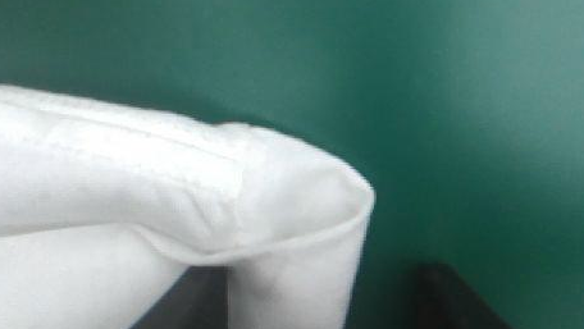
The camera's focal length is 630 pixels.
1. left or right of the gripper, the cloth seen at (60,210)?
left
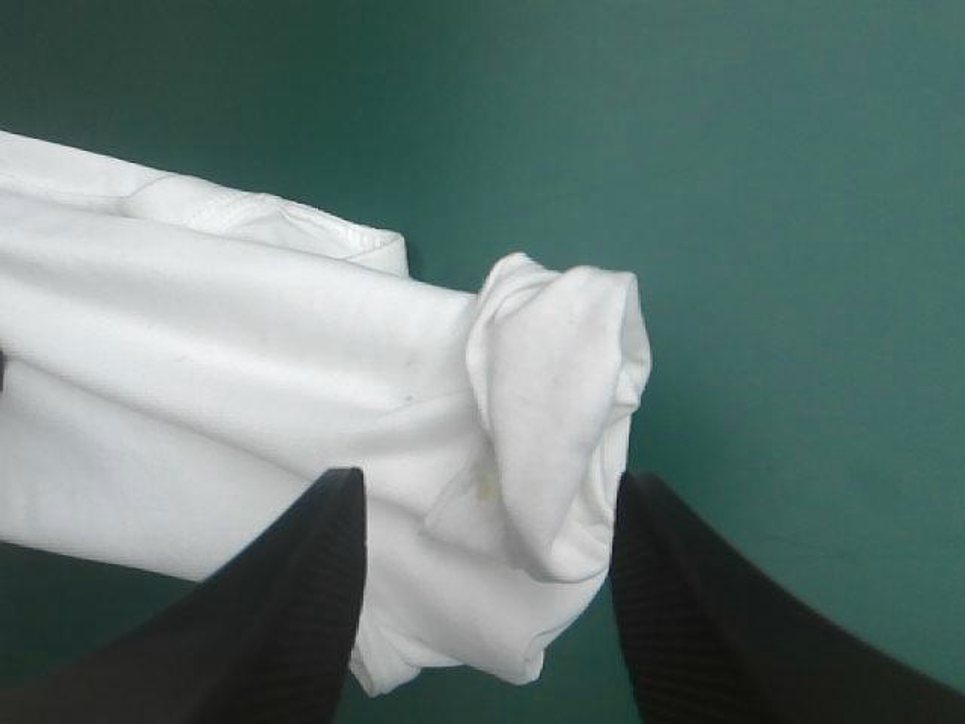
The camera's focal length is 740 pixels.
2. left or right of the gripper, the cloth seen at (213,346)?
left
